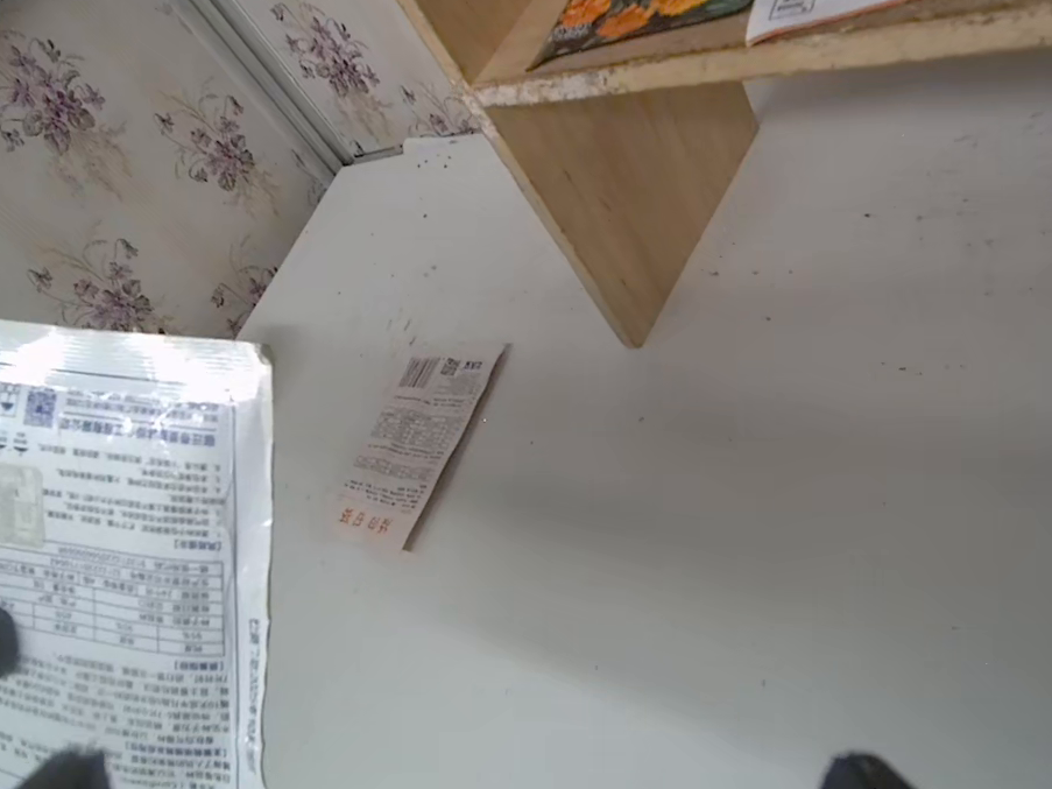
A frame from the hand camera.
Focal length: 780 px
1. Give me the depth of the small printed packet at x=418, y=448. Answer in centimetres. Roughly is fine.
60 cm
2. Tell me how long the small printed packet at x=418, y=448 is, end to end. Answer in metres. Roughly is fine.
0.16 m
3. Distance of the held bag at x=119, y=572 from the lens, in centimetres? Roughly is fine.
20 cm
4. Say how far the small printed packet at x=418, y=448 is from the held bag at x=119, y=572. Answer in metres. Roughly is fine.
0.41 m
